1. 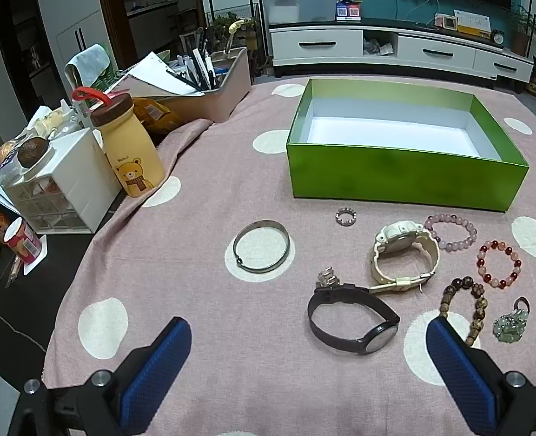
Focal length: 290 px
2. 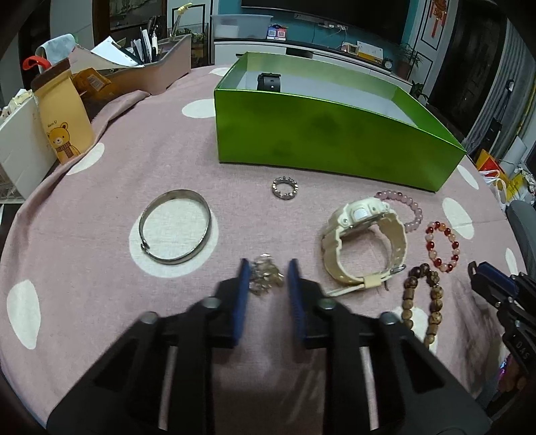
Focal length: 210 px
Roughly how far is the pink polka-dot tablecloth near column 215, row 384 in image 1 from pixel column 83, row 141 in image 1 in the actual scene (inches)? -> 13.6
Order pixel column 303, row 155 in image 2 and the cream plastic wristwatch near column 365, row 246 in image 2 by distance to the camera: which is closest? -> cream plastic wristwatch near column 365, row 246 in image 2
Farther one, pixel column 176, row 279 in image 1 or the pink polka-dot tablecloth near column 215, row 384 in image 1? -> pixel column 176, row 279 in image 1
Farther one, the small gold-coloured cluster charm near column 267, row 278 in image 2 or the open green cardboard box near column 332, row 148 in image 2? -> open green cardboard box
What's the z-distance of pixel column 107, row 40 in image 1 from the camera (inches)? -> 75.1
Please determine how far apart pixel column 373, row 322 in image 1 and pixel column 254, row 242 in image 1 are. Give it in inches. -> 5.7
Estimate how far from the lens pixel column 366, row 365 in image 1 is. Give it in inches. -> 7.6
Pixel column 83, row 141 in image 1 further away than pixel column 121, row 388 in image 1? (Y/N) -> Y.
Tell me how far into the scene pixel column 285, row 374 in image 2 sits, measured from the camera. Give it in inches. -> 3.6
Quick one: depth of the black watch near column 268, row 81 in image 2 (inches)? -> 7.4
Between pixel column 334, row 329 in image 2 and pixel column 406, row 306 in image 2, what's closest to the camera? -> pixel column 334, row 329 in image 2
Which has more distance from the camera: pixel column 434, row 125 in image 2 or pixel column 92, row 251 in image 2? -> pixel column 434, row 125 in image 2
